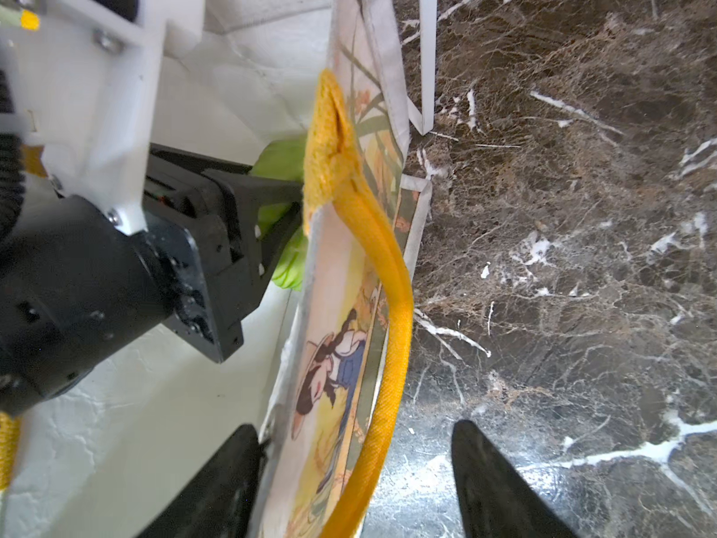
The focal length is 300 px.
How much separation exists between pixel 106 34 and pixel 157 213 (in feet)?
0.153

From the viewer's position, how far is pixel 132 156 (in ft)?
0.320

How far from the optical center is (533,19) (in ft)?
0.984

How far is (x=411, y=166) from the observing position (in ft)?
1.014

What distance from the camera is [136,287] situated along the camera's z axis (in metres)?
0.110

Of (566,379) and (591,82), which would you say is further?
(591,82)

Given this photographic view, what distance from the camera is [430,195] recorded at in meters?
0.299

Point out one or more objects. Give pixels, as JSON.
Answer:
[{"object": "handle", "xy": [396, 326]}]

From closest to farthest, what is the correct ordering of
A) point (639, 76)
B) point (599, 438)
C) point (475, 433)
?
point (475, 433), point (599, 438), point (639, 76)

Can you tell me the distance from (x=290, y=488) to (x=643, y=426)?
0.284 metres

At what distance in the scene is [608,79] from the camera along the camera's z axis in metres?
0.276

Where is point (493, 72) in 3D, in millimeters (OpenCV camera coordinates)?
(135, -184, 302)

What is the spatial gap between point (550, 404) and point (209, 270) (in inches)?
10.87

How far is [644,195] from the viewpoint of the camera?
25.7 centimetres

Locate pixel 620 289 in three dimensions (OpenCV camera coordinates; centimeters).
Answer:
(21.5, 1.6, 25.2)

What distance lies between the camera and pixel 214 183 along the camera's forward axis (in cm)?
12.1

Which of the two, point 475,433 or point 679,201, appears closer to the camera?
point 475,433

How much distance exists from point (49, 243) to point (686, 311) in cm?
38.3
